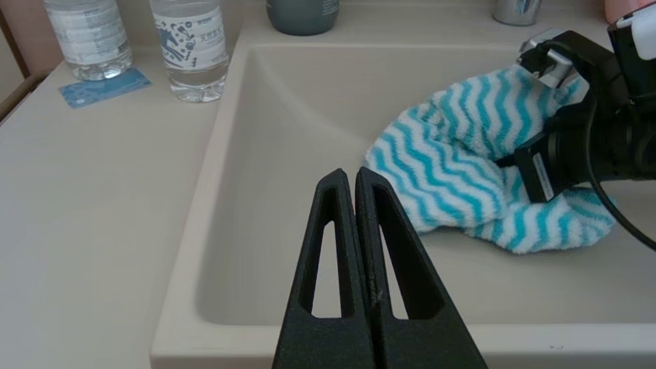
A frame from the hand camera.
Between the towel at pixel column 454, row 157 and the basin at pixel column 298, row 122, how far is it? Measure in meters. Approximately 0.166m.
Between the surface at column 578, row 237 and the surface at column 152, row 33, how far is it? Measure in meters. Approximately 0.503m.
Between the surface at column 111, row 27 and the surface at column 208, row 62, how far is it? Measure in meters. Approximately 0.124m.
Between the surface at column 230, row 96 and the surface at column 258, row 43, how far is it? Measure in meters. Approximately 0.114m.
